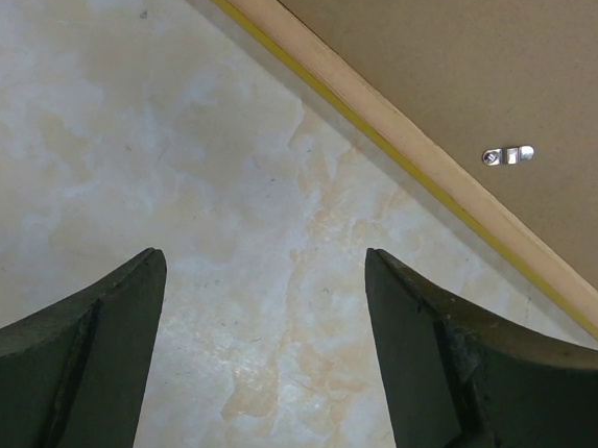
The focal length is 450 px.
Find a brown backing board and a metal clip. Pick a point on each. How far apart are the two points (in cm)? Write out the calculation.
Brown backing board: at (525, 49), depth ≈ 22.1 cm
Metal clip: at (504, 155), depth ≈ 22.6 cm
Gap across the image ≈ 5.3 cm
Depth gap = 22.6 − 22.1 = 0.5 cm
Straight-line distance = √(gap across the image² + depth gap²) = √(5.3² + 0.5²) = 5.3 cm
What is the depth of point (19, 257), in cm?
22.4
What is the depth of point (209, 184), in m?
0.23
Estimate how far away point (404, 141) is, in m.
0.21
